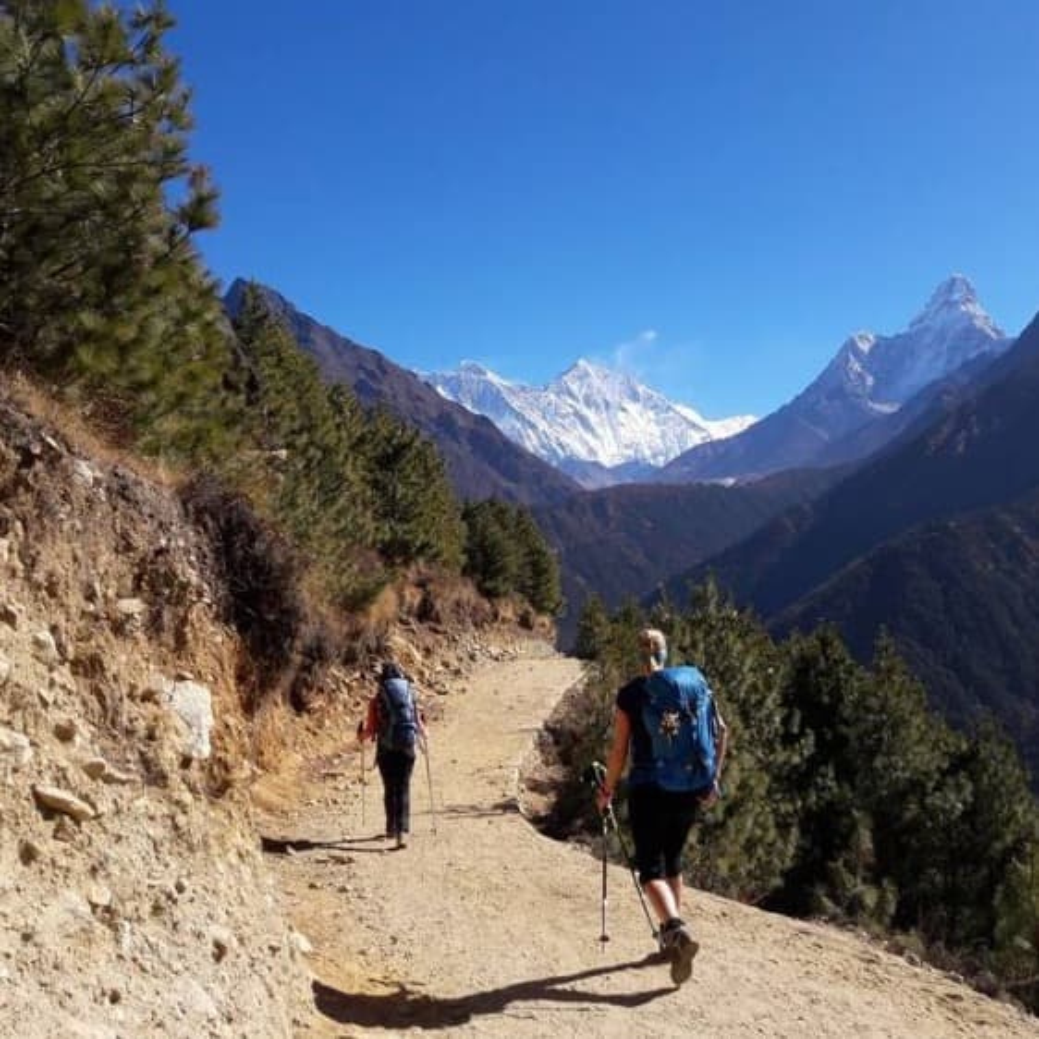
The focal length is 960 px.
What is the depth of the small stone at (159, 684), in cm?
753.1
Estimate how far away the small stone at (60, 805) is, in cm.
513.7
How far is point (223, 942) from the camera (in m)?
5.39
